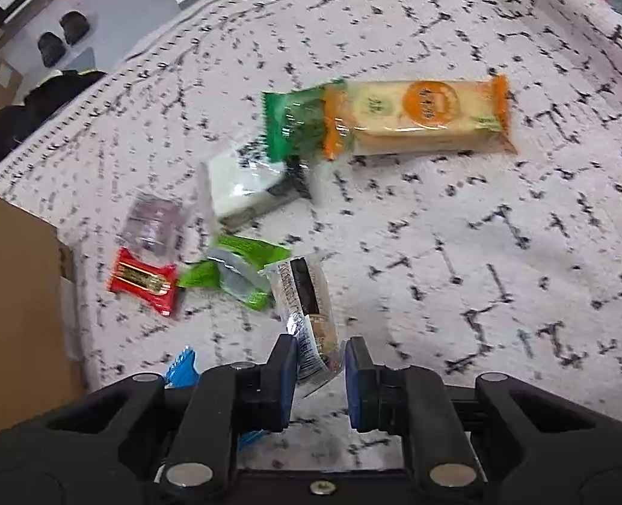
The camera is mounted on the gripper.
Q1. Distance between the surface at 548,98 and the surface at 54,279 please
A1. 34.4 centimetres.

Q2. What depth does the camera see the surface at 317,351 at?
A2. 12.9 centimetres.

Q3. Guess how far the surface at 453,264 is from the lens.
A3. 21.2 centimetres.

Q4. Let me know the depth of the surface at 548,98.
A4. 21.2 centimetres.

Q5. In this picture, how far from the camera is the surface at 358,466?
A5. 19.3 centimetres.

